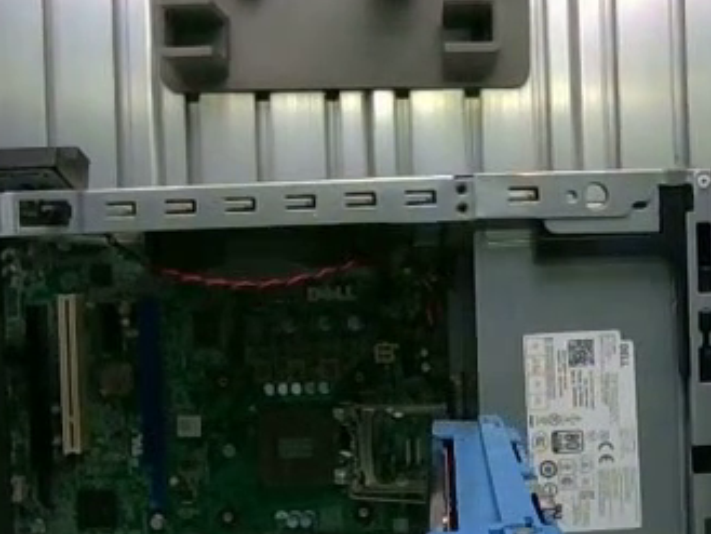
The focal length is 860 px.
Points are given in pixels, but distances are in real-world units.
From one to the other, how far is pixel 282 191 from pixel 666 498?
0.616 feet

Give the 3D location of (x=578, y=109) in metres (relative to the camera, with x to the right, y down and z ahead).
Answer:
(0.128, -0.090, 0.480)

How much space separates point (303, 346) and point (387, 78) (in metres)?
0.157

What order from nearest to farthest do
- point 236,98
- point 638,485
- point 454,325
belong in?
point 638,485, point 454,325, point 236,98

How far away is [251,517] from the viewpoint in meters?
0.477

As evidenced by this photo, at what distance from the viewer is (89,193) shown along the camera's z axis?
1.067 feet

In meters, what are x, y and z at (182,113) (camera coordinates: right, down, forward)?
(-0.097, -0.087, 0.500)

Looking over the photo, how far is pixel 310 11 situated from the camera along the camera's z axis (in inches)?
19.22

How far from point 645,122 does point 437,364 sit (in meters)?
0.182

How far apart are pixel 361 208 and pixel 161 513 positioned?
0.253 meters

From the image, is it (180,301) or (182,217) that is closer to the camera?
(182,217)

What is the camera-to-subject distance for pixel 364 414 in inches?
18.44

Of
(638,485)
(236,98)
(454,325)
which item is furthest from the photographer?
(236,98)

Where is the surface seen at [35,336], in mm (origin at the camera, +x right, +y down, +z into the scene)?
(-173, 38, 483)

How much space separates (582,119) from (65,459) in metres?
0.345

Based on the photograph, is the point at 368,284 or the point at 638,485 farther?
the point at 368,284

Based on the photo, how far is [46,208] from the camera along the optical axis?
0.323m

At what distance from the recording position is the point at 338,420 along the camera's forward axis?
0.471 m

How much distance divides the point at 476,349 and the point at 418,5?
236 mm

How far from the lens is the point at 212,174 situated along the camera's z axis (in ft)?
1.634

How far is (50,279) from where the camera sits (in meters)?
0.487

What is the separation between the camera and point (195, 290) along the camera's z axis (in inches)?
18.95

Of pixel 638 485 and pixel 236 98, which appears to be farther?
pixel 236 98
